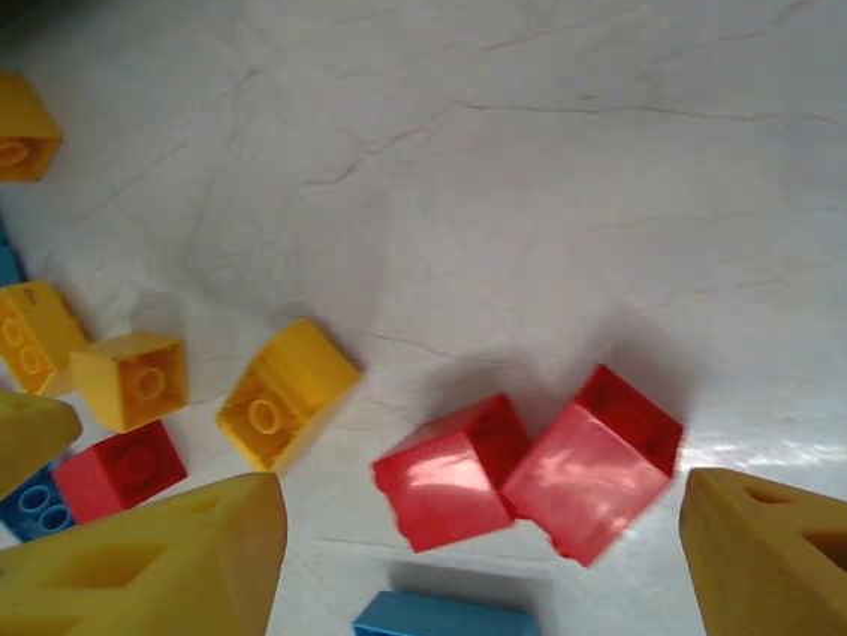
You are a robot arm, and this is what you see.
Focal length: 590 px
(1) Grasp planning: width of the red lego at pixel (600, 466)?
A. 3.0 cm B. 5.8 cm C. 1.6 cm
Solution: A
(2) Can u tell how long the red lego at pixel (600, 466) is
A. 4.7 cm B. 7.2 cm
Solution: A
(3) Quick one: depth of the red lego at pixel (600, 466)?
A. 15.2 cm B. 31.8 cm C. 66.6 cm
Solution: A
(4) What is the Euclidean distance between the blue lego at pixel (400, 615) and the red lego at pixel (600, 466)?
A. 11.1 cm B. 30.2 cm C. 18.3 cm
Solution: A
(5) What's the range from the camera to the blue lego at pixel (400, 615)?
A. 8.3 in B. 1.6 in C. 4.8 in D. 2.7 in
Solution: A
